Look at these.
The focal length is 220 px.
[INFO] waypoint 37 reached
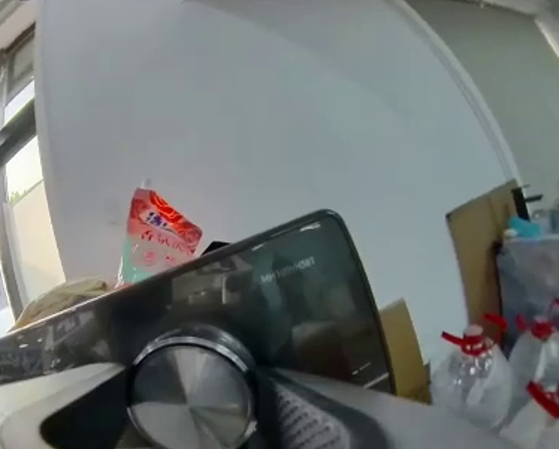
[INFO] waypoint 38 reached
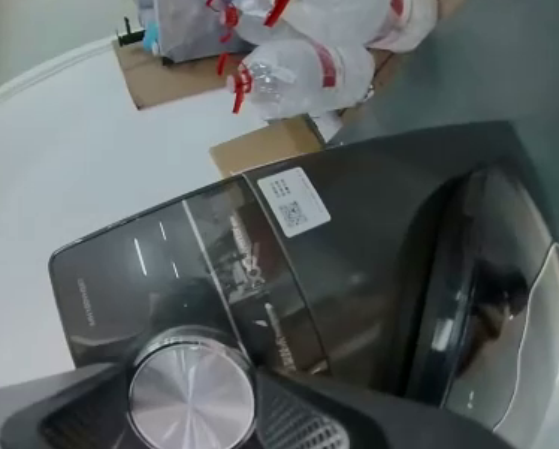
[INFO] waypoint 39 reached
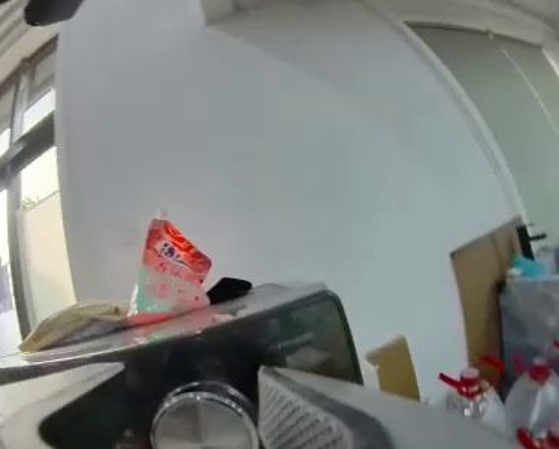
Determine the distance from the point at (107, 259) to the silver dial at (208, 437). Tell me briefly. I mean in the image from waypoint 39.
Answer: Approximately 1044 millimeters.
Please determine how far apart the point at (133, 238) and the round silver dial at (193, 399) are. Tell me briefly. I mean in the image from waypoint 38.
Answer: About 84 millimeters apart.
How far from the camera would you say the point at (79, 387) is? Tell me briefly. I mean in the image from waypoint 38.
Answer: Somewhere near 43 millimeters.
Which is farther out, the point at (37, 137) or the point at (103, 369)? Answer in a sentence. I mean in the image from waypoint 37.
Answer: That would be the point at (37, 137).
